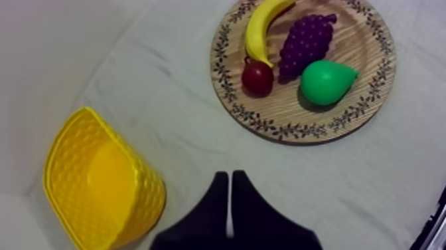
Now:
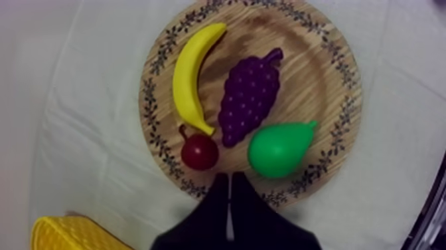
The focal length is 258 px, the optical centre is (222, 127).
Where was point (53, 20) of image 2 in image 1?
out of view
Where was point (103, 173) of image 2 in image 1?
[156, 96]
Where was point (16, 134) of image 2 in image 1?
[85, 51]
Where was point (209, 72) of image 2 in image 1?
[277, 28]
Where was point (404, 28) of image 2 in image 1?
[432, 25]
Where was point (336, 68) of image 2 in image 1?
[376, 39]
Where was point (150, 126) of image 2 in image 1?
[217, 58]
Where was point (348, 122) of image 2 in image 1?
[383, 78]
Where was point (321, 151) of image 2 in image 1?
[360, 96]
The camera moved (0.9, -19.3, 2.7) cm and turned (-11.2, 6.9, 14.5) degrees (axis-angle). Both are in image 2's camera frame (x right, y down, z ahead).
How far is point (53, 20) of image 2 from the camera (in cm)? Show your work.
Same point in image 1: out of view, so can't triangulate
Depth by eye ≈ 39.7 cm
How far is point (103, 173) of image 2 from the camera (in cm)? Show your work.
Same point in image 1: (156, 96)
Lens distortion: too large to triangulate
Depth by eye ≈ 42.4 cm
